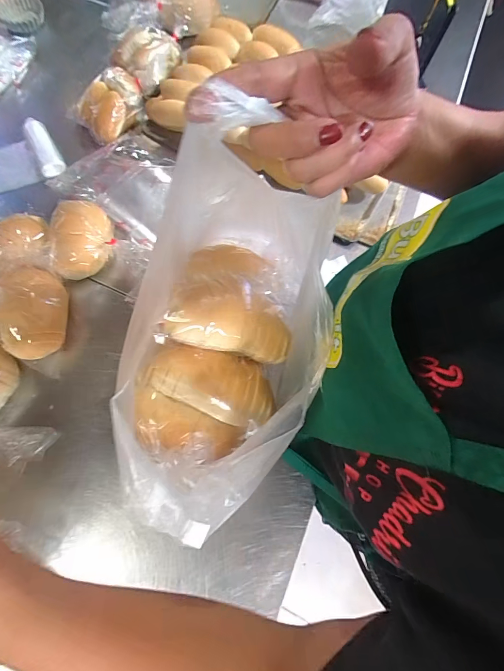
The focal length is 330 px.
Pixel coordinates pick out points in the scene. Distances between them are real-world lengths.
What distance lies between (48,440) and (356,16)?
3.351 feet

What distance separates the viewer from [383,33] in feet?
0.565

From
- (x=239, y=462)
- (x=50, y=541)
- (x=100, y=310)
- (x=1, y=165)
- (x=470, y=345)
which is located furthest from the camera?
(x=1, y=165)

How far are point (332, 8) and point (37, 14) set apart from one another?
2.033 ft

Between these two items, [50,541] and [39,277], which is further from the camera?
[39,277]

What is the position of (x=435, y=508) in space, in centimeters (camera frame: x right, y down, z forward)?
(9.0, 8.5, 17.3)

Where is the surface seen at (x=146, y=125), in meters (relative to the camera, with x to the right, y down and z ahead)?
(-0.196, -0.390, 0.578)

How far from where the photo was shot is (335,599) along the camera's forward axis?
3.227 ft

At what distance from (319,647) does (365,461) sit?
125mm

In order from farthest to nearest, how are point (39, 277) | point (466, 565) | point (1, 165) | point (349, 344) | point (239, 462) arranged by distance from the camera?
point (1, 165), point (39, 277), point (239, 462), point (349, 344), point (466, 565)

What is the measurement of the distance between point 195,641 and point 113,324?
1.279 feet

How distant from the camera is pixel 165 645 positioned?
0.209m

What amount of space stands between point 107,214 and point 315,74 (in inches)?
16.74

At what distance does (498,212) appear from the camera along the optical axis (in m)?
0.192

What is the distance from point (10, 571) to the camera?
20.2 cm

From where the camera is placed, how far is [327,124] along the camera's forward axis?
0.559 feet

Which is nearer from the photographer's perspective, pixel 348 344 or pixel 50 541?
pixel 348 344

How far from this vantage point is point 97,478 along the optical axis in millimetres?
429

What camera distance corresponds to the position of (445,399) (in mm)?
181

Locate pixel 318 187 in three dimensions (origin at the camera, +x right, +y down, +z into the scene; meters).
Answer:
(0.042, -0.094, 0.204)

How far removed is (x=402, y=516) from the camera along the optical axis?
0.595ft

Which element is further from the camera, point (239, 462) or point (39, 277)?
point (39, 277)

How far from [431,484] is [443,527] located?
0.021 m
